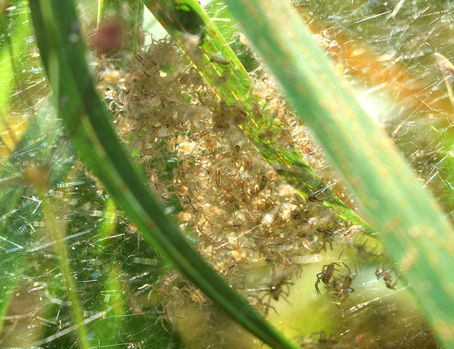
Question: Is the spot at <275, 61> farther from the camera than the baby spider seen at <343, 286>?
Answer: no

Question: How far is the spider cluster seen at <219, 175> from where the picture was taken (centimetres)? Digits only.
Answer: 4.2

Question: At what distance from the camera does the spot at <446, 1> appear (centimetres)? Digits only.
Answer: 4.7

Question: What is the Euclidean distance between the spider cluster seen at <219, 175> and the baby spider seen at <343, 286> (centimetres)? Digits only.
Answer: 1.5

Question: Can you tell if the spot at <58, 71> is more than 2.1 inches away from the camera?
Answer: no

